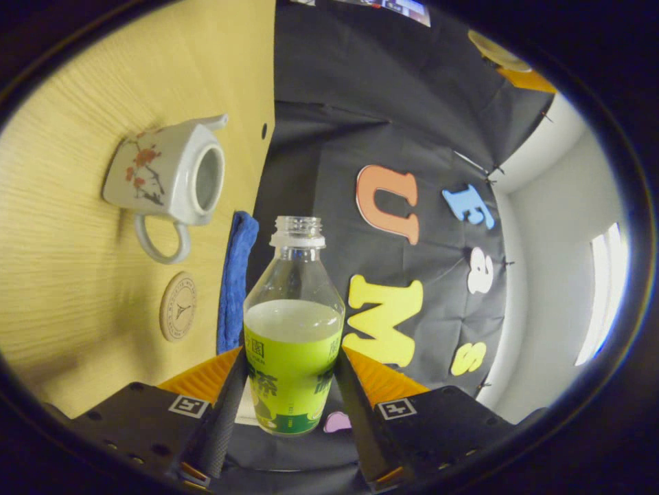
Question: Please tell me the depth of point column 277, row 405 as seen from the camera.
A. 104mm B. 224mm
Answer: A. 104mm

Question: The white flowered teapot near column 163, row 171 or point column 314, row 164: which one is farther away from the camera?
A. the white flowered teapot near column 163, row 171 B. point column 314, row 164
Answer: B. point column 314, row 164

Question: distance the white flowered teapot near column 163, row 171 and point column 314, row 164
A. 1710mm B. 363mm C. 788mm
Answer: C. 788mm

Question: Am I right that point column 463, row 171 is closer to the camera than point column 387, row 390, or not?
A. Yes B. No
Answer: B. No

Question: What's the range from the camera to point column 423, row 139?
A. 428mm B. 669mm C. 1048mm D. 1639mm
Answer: C. 1048mm

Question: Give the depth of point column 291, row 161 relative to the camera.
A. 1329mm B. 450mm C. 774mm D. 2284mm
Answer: C. 774mm

